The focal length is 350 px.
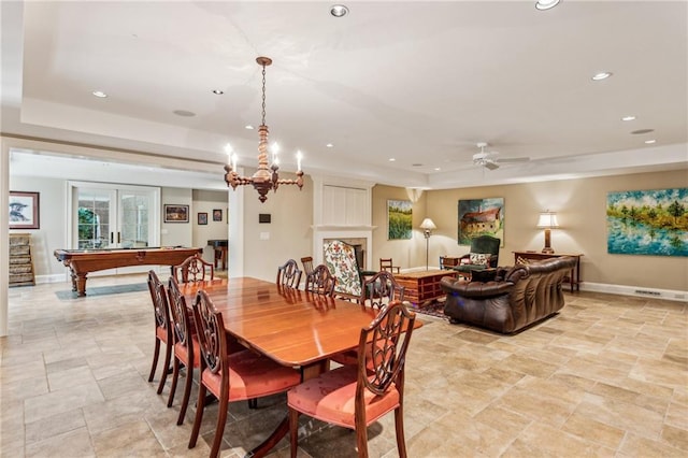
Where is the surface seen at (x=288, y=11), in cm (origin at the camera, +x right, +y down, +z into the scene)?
(-33, -132, 211)

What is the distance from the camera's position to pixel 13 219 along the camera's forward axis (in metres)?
7.85

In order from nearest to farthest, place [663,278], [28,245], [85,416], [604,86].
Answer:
[85,416], [604,86], [663,278], [28,245]

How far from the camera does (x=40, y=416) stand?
7.96 ft

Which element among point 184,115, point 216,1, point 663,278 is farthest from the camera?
point 663,278

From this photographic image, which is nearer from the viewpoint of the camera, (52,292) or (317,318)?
(317,318)

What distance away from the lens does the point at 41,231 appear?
8.12m

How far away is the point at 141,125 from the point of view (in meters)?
4.38

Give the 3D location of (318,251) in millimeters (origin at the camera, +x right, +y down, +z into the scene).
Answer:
(-516, 450, 7141)

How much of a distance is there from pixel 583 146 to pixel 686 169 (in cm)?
222

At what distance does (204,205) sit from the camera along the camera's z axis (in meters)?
10.6

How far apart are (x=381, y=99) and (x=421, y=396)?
2795 millimetres

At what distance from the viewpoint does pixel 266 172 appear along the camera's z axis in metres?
2.97

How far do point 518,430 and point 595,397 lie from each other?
37.2 inches

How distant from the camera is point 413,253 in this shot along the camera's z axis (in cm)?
966

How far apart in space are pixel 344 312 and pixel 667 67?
3292 millimetres

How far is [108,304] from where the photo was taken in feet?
18.9

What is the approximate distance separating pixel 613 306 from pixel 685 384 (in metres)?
3.14

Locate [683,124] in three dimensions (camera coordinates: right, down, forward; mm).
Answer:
(4231, -1308, 4359)

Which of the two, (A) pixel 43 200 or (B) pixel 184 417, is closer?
(B) pixel 184 417

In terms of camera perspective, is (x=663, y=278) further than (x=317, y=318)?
Yes

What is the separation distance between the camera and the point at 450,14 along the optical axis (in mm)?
2152

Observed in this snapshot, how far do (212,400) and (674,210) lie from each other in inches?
313
